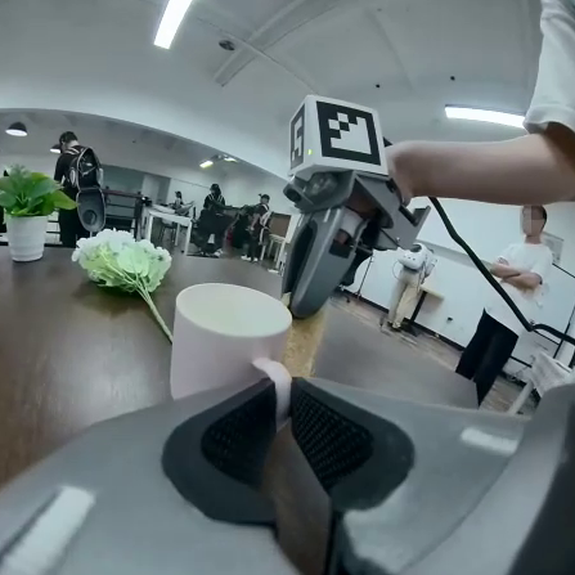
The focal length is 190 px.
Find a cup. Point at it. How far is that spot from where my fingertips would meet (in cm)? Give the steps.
Where the fingertips would meet: at (292, 372), depth ≈ 11.0 cm
Cup: at (229, 329), depth ≈ 9.3 cm
Ahead = object depth - fingertip depth = 9.3 - 11.0 = -1.7 cm
Right of the fingertips ≈ -3.2 cm
Down from the fingertips ≈ -3.0 cm
Straight-line distance = √(ahead² + right² + down²) = √((-1.7)² + (-3.2)² + (-3.0)²) = 4.7 cm
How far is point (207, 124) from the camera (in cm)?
270.0
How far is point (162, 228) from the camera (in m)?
3.48
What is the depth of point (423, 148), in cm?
13.8
